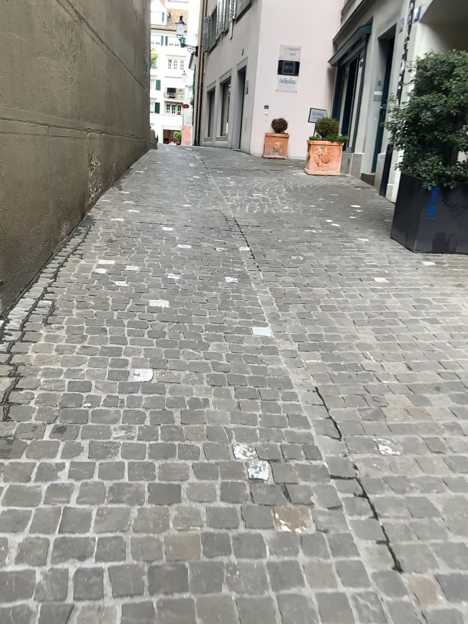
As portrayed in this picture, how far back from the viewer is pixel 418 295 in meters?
3.71

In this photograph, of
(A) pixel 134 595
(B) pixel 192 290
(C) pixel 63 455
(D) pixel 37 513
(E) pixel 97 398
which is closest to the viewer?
(A) pixel 134 595

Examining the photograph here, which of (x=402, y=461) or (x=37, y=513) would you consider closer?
(x=37, y=513)

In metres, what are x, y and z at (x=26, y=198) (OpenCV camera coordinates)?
(-1.14, -0.62, 3.06)

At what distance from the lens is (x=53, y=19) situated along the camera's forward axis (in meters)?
3.71

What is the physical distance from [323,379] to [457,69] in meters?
2.95

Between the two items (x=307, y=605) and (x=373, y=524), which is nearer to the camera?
(x=307, y=605)

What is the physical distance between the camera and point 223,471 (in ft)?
6.38

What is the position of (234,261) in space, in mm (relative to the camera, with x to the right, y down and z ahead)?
(3, -385, 4241)

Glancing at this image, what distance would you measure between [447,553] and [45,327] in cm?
204

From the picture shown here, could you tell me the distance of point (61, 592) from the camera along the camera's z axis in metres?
1.43

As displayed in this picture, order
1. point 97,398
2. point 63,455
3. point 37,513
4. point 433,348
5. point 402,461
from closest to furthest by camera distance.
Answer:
point 37,513
point 63,455
point 402,461
point 97,398
point 433,348

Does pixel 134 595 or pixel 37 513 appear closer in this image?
pixel 134 595

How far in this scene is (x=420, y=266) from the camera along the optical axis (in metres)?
4.33

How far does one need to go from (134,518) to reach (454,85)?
13.0 feet

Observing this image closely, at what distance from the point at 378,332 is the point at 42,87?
2513 mm

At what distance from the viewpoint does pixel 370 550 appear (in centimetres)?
170

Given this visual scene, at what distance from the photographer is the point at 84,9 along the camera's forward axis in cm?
486

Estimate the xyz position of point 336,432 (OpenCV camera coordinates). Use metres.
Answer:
(0.41, 0.48, 2.25)

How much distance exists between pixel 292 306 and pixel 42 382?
1663 millimetres

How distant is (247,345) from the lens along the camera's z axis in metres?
2.90

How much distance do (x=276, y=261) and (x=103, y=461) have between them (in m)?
2.71

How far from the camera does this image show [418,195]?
15.6ft
